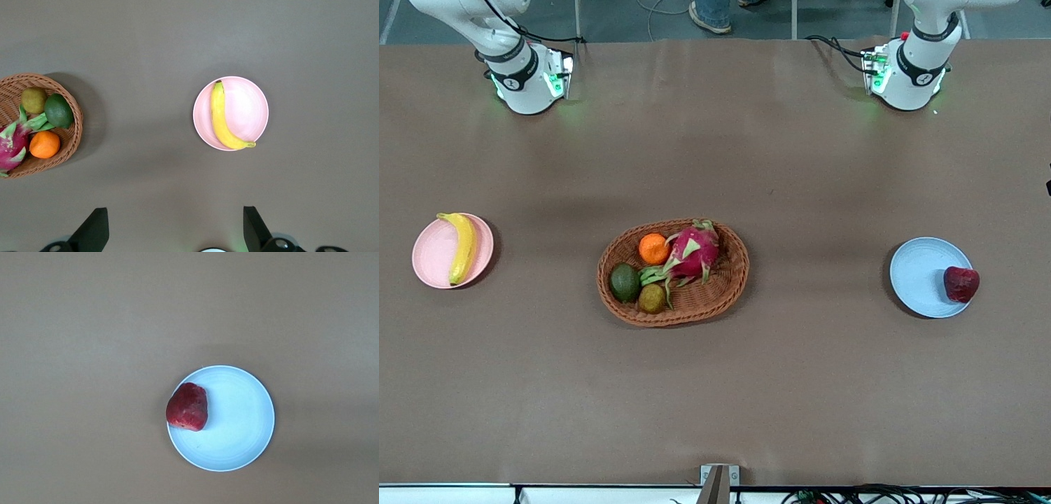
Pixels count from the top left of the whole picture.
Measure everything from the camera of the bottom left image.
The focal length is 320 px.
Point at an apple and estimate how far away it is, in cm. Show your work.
Pixel: (187, 407)
Edges: (183, 428), (193, 384)
Apparent size = √((193 - 183)² + (428 - 384)²) = 45 px
Physical size ≈ 8.0 cm
Distance from the camera = focal length × physical size / apparent size = 320 × 8.0 / 45 = 56.9 cm
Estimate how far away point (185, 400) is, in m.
0.541
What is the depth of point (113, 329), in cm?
59.3
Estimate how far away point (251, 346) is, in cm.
59.5
